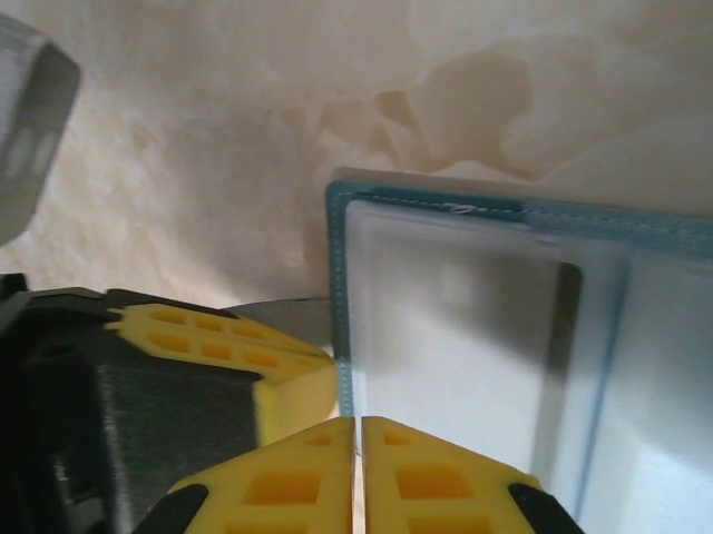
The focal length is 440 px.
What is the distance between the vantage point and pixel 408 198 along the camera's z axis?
11.6 cm

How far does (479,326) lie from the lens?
0.11 metres

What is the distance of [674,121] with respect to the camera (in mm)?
80

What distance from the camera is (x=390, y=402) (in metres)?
0.14

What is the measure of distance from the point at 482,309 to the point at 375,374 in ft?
0.15

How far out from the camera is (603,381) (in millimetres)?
94

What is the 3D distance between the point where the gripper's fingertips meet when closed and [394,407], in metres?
0.05

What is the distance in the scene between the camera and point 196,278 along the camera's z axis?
20.2cm

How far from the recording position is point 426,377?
0.13m

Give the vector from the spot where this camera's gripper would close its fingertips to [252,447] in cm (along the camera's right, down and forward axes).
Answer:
(-2.6, 0.7, 1.2)

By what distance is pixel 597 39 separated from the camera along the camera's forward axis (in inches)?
3.26

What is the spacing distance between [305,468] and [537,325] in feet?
0.20

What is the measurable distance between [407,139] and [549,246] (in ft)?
0.15

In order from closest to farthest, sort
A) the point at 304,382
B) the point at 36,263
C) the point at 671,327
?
1. the point at 671,327
2. the point at 304,382
3. the point at 36,263

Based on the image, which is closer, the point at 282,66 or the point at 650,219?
the point at 650,219

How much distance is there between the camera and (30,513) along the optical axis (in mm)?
93

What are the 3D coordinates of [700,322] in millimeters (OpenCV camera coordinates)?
(64, 9, 80)

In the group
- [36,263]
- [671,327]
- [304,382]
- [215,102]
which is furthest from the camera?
[36,263]

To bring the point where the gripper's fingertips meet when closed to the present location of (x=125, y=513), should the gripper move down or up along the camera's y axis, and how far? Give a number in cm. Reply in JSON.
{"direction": "down", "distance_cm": 2.0}

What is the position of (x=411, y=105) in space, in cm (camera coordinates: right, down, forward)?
(1.4, -4.2, 11.0)

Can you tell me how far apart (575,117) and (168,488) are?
12.1cm

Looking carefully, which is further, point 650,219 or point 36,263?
point 36,263

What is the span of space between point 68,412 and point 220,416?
0.03 meters

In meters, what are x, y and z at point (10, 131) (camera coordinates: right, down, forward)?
(-0.067, -0.027, 0.084)

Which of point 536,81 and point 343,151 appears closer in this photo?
point 536,81

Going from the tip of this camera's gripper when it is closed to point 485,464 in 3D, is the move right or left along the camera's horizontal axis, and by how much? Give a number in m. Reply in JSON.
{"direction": "right", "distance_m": 0.020}

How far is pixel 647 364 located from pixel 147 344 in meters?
0.11
